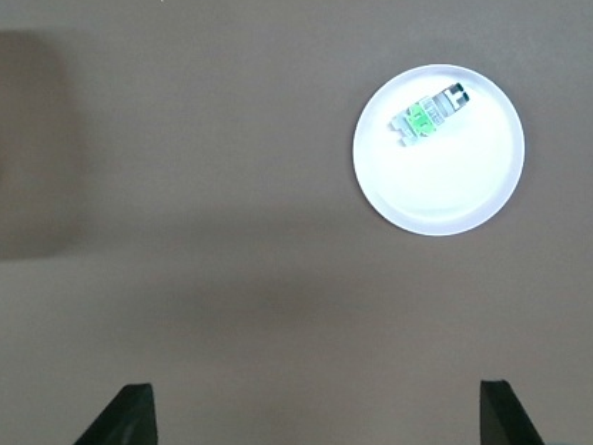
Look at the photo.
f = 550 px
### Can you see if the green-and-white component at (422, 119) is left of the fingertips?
no

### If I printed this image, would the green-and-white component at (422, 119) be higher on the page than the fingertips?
Yes.

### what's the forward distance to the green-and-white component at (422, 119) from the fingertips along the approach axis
Looks like 16.8 in.

